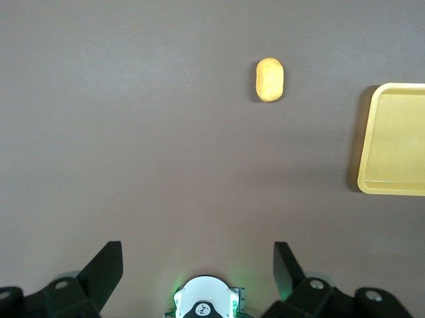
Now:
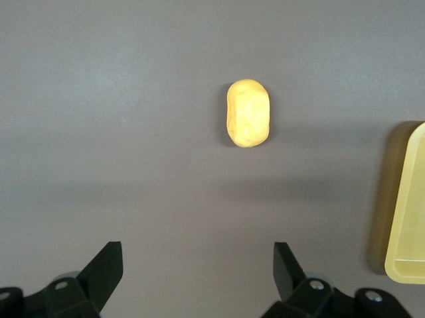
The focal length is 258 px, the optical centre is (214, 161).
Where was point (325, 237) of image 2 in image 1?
[318, 164]
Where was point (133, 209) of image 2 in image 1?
[191, 145]
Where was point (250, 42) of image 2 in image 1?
[272, 33]
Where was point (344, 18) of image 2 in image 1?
[332, 18]
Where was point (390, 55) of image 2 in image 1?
[362, 42]
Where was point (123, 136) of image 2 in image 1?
[187, 96]
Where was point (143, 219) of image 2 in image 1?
[198, 152]
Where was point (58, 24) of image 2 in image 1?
[149, 22]
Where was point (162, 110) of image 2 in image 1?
[213, 78]
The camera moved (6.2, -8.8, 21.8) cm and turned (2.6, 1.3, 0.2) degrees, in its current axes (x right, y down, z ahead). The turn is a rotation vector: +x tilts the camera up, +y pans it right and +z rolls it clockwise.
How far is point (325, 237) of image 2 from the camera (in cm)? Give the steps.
Same point in image 1: (318, 164)
Lens distortion: small
Without the rotation = (318, 164) rotated by (-2.6, -1.3, -0.2) degrees = (311, 175)
Disparity in y = 175 - 237 = -62 px
Pixels from centre = 175 - 161 = 14 px
Depth = (focal length * move down - pixels from centre * move ahead) / disparity = (258 * (-8.8) - 14 * 21.8) / (-62) = (-2270.4 - 305.2) / (-62) = -2575.6 / (-62) = 41.5 cm
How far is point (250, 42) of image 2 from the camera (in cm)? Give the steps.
Same point in image 1: (272, 33)
Lens distortion: small
Without the rotation = (272, 33) rotated by (-2.6, -1.3, -0.2) degrees = (264, 48)
Disparity in x = 264 - 250 = 14 px
Pixels from centre = 264 - 214 = 50 px
Depth = (focal length * move right - pixels from centre * move ahead) / disparity = (258 * 6.2 - 50 * 21.8) / 14 = (1599.6 - 1090) / 14 = 509.6 / 14 = 36.4 cm
